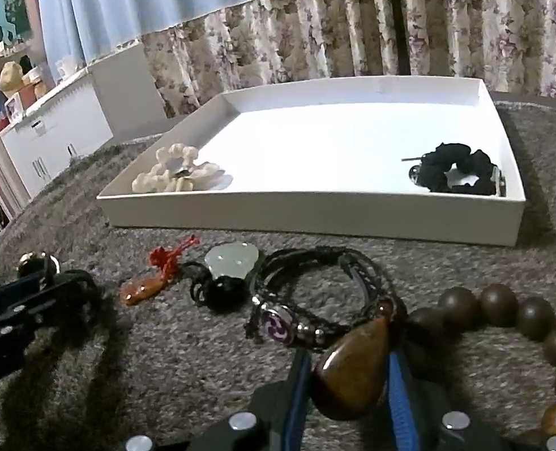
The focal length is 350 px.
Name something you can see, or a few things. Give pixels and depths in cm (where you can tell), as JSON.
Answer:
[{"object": "black scrunchie", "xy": [454, 168], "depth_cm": 23.9}, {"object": "dark wooden bead bracelet", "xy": [533, 324]}, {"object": "pale jade pendant", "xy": [233, 259], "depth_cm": 21.5}, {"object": "brown teardrop pendant", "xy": [352, 374], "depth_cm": 10.4}, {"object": "white tray", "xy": [312, 213], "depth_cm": 21.0}, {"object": "white bead bracelet", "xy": [176, 174]}]

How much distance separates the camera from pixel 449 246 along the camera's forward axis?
7.21 inches

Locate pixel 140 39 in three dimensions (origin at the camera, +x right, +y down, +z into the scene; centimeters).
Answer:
(-73.6, -94.4, 149.6)

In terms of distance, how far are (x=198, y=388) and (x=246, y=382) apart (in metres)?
0.026

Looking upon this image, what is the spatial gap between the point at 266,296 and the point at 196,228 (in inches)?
4.36

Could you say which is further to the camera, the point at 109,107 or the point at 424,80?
the point at 109,107

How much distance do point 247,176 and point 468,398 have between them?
24.8 centimetres

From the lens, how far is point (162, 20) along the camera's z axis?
146.5 cm

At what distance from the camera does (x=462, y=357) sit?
0.128 metres

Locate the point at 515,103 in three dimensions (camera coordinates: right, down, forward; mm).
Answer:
(265, -153, 321)

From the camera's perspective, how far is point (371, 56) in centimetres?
130.9

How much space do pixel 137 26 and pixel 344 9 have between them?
1.007m

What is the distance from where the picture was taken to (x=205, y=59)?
1585 mm

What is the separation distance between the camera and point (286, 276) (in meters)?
0.198

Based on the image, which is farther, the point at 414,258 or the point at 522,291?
the point at 414,258

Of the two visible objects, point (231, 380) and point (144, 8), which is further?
point (144, 8)

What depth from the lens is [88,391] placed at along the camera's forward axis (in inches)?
6.63

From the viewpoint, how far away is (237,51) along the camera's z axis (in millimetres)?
1518
